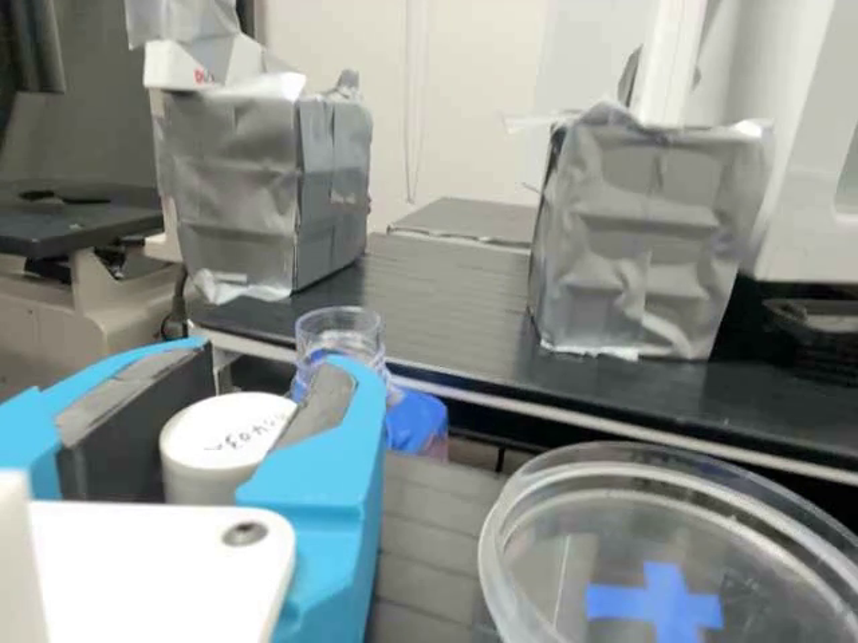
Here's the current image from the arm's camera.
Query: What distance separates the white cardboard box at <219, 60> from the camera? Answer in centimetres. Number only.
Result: 34.9
